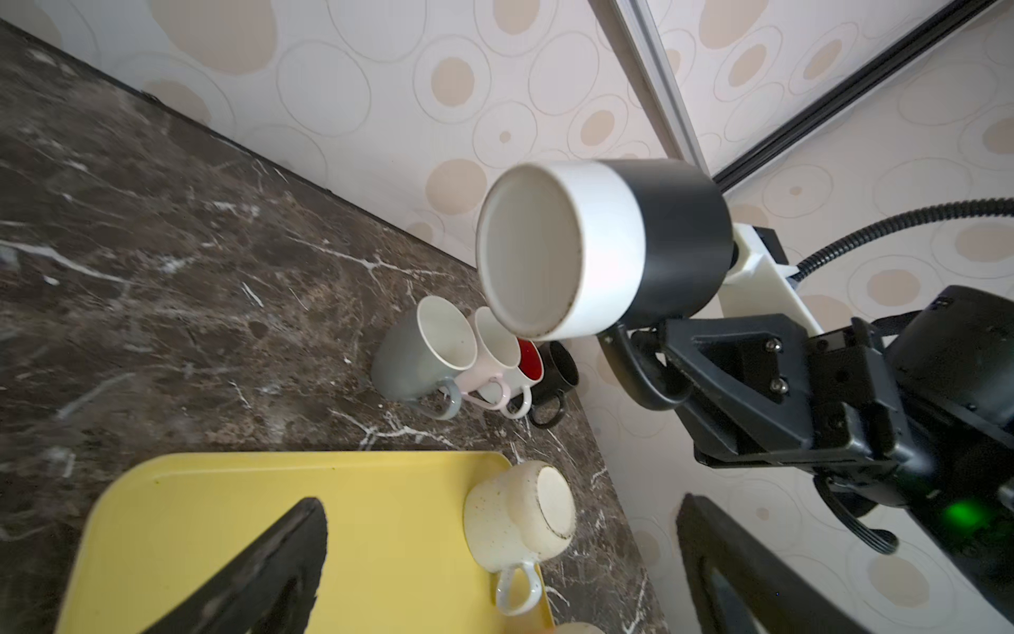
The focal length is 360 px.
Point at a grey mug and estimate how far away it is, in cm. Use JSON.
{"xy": [428, 351], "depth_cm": 33.2}
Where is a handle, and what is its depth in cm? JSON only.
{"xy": [505, 575], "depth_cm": 36.2}
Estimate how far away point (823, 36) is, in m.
0.56
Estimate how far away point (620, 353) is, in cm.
16.0
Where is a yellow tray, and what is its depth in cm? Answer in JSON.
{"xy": [188, 507], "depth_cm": 22.7}
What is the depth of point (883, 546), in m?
0.20
